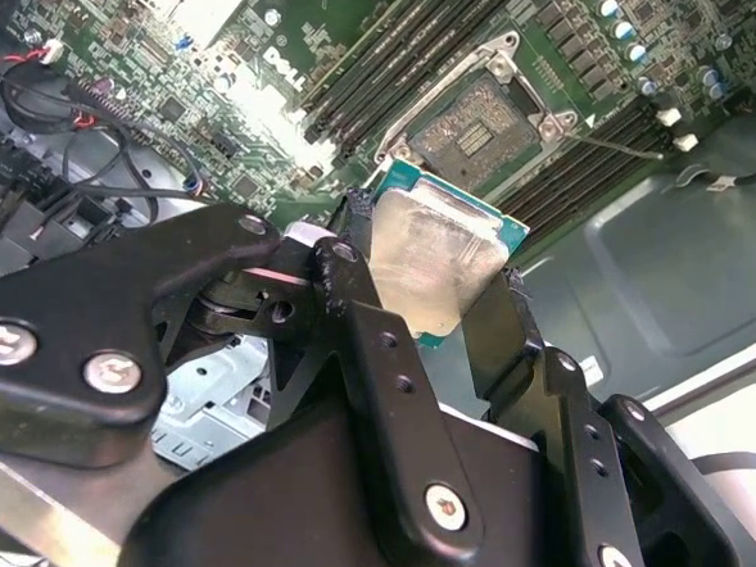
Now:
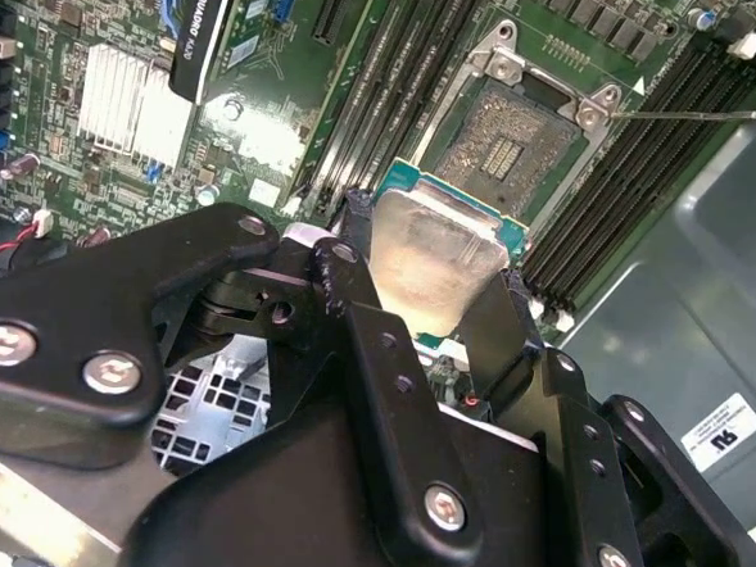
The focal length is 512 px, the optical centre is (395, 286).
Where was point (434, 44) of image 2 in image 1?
[454, 28]
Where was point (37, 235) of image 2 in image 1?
[42, 61]
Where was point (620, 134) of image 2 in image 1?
[567, 151]
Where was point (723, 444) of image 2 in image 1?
hidden
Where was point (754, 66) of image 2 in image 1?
[669, 132]
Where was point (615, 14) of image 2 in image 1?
[590, 59]
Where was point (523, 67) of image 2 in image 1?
[514, 72]
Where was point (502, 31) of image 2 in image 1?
[508, 39]
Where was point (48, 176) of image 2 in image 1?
[75, 10]
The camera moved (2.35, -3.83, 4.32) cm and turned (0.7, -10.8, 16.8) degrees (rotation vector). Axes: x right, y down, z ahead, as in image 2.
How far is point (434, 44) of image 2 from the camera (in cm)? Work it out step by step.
In image 1: (454, 28)
Lens distortion: small
With the camera's turn undone = (454, 28) rotated by (-0.7, 10.8, -16.8) degrees = (474, 9)
Shift in x = 474 - 434 = 40 px
Pixels from centre = 474 - 395 = 79 px
Depth = (focal length · move right - pixels from centre · move ahead) / shift = (512 · 2.35 - 79 · 4.32) / 40 = (1203.2 - 341.28) / 40 = 861.92 / 40 = 21.5 cm
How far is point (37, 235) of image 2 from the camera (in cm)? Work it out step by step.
In image 1: (42, 61)
Lens distortion: small
With the camera's turn undone = (42, 61) rotated by (-0.7, 10.8, -16.8) degrees = (128, 178)
Shift in x = 128 - 37 = 91 px
Pixels from centre = 128 - 395 = -267 px
Depth = (focal length · move right - pixels from centre · move ahead) / shift = (512 · 2.35 - (-267) · 4.32) / 91 = (1203.2 - (-1153.44)) / 91 = 2356.64 / 91 = 25.9 cm
